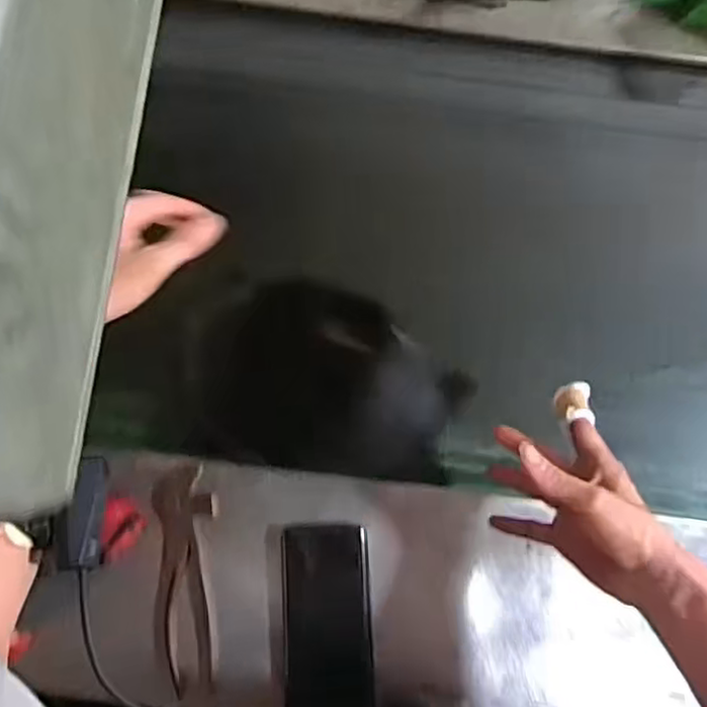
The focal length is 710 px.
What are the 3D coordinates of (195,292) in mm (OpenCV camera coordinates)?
(-160, -62, 715)

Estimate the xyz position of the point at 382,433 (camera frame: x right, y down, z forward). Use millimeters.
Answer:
(26, 72, 636)

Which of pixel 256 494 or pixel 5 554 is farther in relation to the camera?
pixel 256 494

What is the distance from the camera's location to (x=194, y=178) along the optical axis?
70.4cm

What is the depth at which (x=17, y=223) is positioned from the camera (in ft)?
0.706

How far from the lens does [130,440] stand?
2.256 feet

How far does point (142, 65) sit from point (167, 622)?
1.606 feet

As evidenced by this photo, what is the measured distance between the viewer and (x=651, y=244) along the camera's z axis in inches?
30.59

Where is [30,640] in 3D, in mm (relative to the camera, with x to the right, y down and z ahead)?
(-277, 247, 599)

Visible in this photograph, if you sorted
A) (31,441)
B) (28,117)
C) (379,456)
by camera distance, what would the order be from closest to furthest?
(28,117), (31,441), (379,456)

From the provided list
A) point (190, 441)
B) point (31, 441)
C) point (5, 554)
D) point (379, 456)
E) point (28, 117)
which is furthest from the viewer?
point (190, 441)

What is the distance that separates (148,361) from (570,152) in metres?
0.489

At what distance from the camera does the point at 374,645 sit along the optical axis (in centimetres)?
64.0

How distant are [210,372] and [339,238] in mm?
191

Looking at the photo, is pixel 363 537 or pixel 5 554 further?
pixel 363 537

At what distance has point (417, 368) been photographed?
0.620m

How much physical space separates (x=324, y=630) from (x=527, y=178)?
49.9 cm

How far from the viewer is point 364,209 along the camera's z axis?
0.725 m

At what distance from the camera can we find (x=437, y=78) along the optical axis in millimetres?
721

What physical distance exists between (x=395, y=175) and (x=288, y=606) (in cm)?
43.3

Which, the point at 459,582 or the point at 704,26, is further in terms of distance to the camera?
the point at 704,26

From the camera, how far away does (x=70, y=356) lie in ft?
0.928

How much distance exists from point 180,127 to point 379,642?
1.743ft
